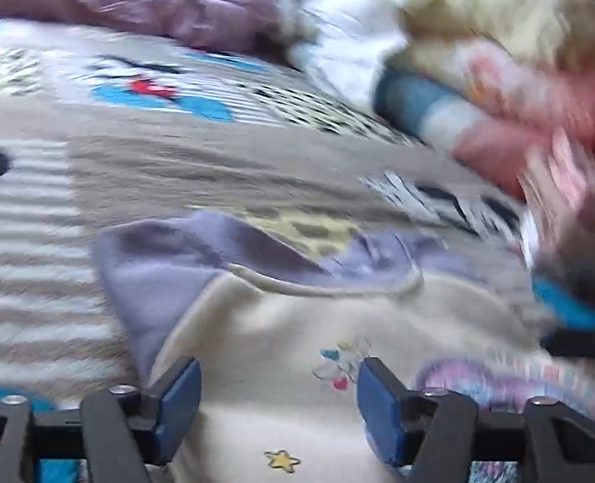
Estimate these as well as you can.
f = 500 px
(1) how far past the spot at (232, 319) is the Mickey Mouse blanket seen at (172, 172), depth-wise
Reply in plain English.
Solution: 18.7 cm.
(2) how far past the spot at (58, 334) is the spot at (571, 60), depth-wise
Reply in plain English.
Solution: 46.8 cm.
(3) how far past the spot at (463, 289) is the spot at (420, 199), depth-wise
Reply in plain English.
Solution: 26.7 cm.
(4) how far past the spot at (222, 202) is the spot at (505, 218), depth-wise
Reply in plain English.
Solution: 23.7 cm.
